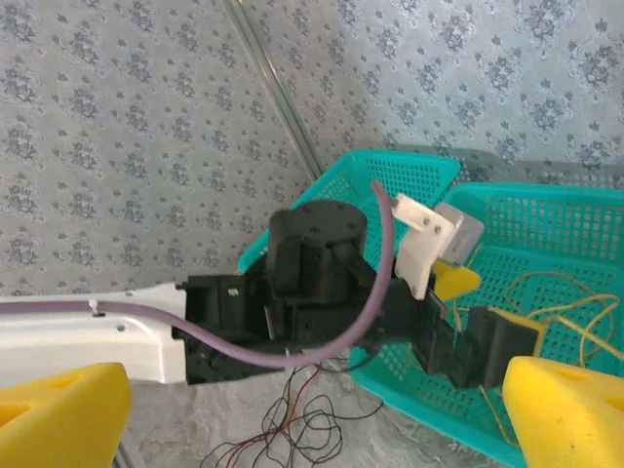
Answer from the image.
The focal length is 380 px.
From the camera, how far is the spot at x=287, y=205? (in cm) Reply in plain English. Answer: Somewhere near 97.7 cm.
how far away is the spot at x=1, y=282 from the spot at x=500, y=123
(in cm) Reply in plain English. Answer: Approximately 82.9 cm.
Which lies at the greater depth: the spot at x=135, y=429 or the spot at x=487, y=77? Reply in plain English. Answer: The spot at x=135, y=429 is farther.
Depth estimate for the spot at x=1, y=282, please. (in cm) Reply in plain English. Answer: The spot at x=1, y=282 sits about 60.7 cm away.
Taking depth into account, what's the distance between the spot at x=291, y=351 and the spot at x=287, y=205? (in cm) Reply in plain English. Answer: It comes to 71.3 cm.
